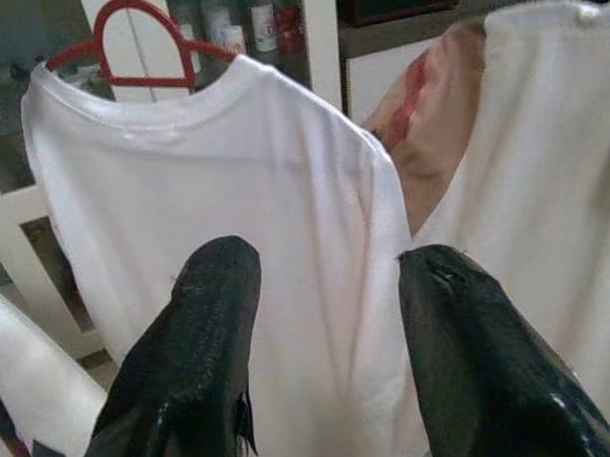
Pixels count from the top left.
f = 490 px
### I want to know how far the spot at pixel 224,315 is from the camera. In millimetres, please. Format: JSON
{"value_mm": 72}

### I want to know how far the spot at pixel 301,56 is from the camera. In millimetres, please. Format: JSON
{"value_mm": 911}

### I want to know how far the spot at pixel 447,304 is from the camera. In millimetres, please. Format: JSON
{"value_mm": 77}

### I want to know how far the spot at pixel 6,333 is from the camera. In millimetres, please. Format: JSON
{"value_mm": 259}

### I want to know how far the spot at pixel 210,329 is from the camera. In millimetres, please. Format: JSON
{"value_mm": 68}

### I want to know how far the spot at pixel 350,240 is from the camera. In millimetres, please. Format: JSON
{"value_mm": 345}

